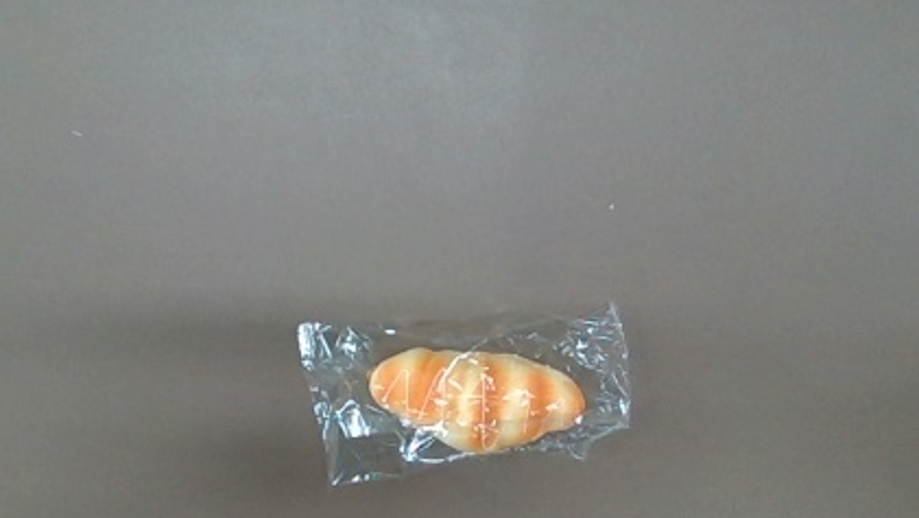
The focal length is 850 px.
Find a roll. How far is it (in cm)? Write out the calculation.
Position in the image: (472, 396)
Opposite edges: (373, 396), (586, 409)
Apparent span = √((586 - 373)² + (409 - 396)²) = 213 px
Physical span ≈ 13.2 cm
Distance = focal length × physical span / apparent span = 850 × 13.2 / 213 = 52.7 cm
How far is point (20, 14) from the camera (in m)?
0.506
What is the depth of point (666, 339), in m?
0.541
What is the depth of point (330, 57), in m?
0.512
